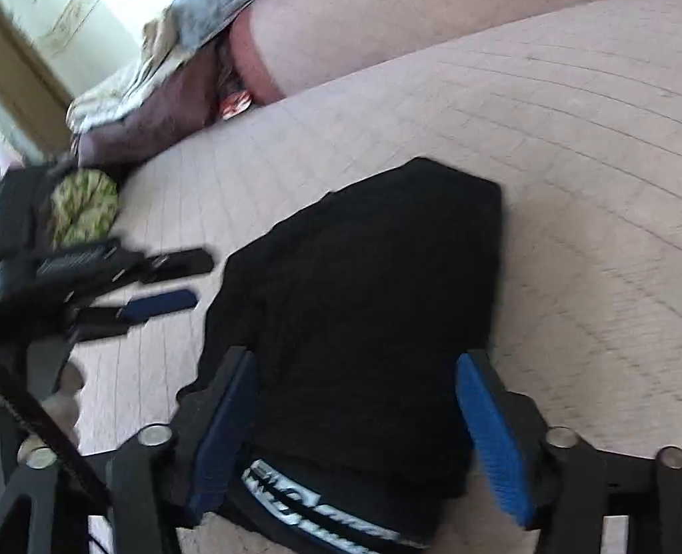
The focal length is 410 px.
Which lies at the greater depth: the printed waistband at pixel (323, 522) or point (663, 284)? point (663, 284)
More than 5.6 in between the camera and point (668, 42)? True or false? true
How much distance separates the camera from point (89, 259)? roughly 19.6 cm
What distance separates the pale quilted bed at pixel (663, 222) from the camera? roughly 17.1 cm
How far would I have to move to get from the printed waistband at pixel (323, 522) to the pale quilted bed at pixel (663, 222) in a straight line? roughly 21.8 cm
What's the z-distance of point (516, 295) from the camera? roughly 20.1 cm
